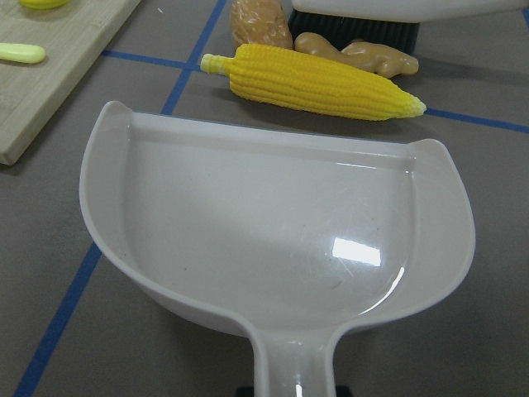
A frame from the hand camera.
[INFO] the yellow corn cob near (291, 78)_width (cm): 4.7
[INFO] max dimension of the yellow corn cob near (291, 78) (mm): 210
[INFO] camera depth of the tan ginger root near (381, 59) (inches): 14.9
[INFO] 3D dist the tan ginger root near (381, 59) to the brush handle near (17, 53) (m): 0.345
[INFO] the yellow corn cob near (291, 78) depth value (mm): 339
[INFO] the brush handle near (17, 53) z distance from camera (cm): 35.5
